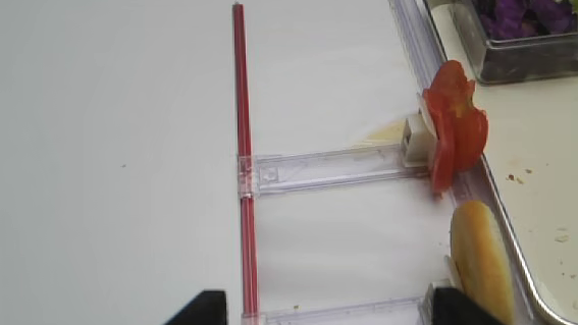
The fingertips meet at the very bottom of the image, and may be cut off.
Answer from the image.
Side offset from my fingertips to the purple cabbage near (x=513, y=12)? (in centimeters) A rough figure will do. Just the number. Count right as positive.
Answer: +17
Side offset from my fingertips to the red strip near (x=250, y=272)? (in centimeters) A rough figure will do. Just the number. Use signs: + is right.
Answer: -5
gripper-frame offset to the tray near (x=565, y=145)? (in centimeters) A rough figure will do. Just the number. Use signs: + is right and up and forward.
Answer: (+20, -3, +30)
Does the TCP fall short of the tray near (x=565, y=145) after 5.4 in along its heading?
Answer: yes
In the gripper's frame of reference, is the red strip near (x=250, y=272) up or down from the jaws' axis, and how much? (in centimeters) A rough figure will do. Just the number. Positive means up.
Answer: -10
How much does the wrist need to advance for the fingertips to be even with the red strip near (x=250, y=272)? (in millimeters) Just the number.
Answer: 214
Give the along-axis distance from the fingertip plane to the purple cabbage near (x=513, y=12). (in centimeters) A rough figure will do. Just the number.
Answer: 39
